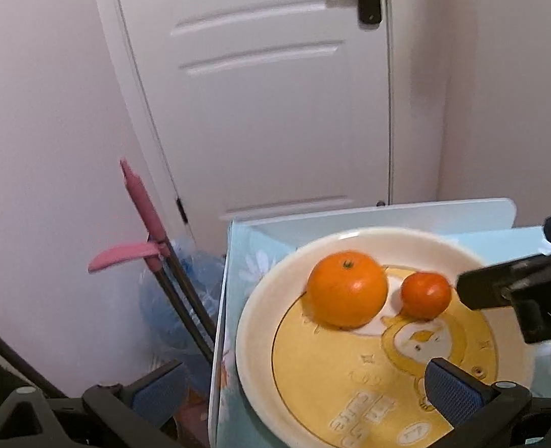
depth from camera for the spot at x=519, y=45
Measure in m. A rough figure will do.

0.61 meters

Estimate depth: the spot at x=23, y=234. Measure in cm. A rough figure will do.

62 centimeters

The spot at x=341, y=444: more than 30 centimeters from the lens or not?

no

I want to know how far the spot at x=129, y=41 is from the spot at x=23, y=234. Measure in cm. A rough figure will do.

69 centimeters

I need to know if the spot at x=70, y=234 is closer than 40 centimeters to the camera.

no

